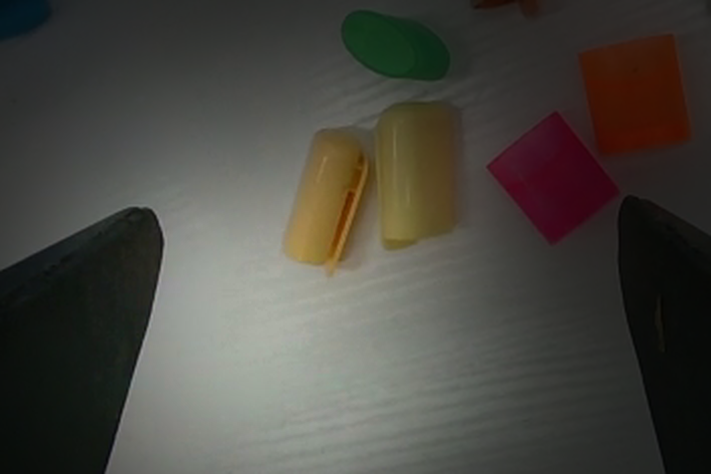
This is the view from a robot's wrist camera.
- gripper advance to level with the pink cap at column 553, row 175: 2.1 inches
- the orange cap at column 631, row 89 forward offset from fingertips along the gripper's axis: 2.6 inches
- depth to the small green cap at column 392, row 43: 8.7 inches
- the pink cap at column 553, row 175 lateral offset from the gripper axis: 1.8 inches to the right
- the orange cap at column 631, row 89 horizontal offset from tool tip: 2.6 inches to the right
